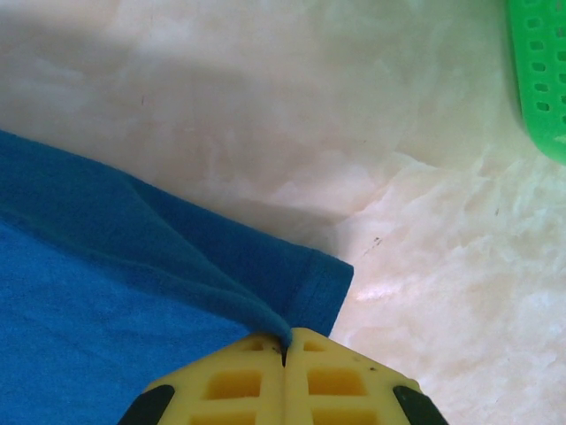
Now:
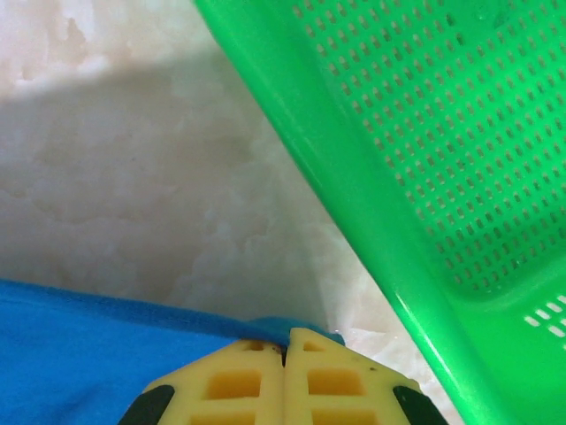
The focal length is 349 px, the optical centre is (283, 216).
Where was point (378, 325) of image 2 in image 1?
[431, 153]
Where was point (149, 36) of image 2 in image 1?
out of view
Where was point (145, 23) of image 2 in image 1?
out of view
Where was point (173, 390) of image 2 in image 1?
on the gripper
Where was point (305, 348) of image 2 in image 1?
on the gripper
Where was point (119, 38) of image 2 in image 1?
out of view
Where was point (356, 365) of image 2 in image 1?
on the gripper
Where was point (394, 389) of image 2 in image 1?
on the gripper
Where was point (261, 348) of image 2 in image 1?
on the gripper
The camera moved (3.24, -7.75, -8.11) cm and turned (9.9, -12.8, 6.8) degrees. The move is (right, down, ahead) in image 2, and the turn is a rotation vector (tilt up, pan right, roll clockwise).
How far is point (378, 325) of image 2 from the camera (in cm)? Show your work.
In image 1: (431, 153)
Lens distortion: small
With the camera's turn undone = (431, 153) rotated by (-9.9, 12.8, -6.8) degrees = (523, 186)
Disparity in x = 523 - 378 = 145 px
Pixels from centre = 523 - 283 = 240 px
Depth = (focal length * move right - pixels from centre * move ahead) / disparity = (349 * 3.24 - 240 * (-8.11)) / 145 = (1130.76 - (-1946.4)) / 145 = 3077.16 / 145 = 21.2 cm
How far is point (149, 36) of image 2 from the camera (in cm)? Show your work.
In image 1: out of view, so can't triangulate
Depth by eye ~ 18.4 cm
